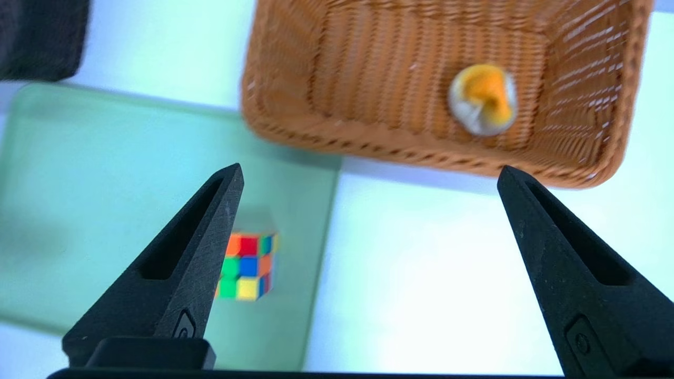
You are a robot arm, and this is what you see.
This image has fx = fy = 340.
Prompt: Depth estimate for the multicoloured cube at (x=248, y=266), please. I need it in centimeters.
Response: 29.6 cm.

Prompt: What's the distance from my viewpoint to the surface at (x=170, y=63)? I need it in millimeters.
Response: 376 mm.

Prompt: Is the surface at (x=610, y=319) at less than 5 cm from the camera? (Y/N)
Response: N.

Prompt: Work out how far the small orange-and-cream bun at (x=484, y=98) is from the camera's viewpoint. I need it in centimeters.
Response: 31.7 cm.

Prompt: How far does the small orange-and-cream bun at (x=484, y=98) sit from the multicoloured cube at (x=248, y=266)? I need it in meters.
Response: 0.262 m.

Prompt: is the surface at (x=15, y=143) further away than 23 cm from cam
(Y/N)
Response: Y.

